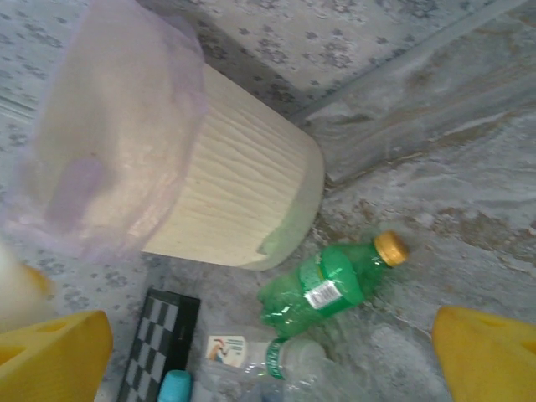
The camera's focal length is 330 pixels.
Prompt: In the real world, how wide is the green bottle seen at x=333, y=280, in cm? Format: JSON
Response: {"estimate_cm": 5.6}

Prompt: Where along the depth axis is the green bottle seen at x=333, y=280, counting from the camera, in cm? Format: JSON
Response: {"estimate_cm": 29.0}

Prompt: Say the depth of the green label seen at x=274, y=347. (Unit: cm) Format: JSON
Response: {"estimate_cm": 33.1}

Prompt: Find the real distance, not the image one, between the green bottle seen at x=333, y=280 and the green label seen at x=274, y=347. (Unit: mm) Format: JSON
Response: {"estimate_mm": 103}

